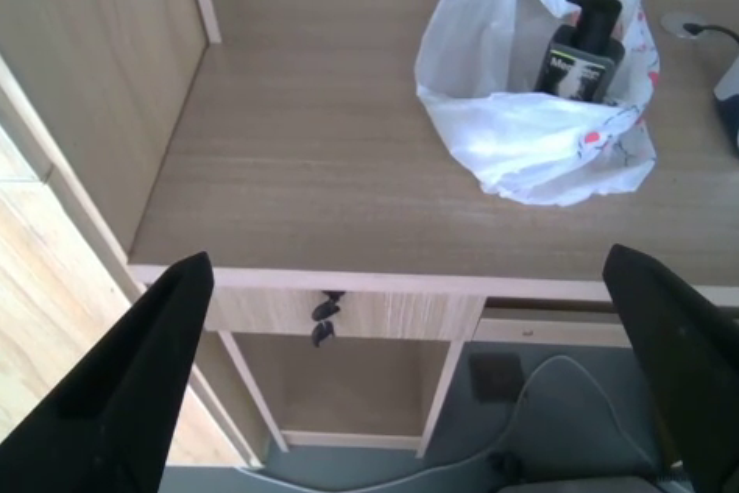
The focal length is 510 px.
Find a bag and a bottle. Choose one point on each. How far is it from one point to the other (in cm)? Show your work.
Bag: pixel (551, 148), depth ≈ 43.5 cm
Bottle: pixel (585, 53), depth ≈ 44.8 cm
Gap in the image plane ≈ 9.5 cm
Depth gap = 44.8 − 43.5 = 1.3 cm
Total distance = √(gap in the image plane² + depth gap²) = √(9.5² + 1.3²) = 9.6 cm
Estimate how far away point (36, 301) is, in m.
0.468
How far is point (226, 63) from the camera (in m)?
0.600
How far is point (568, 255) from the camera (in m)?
0.453
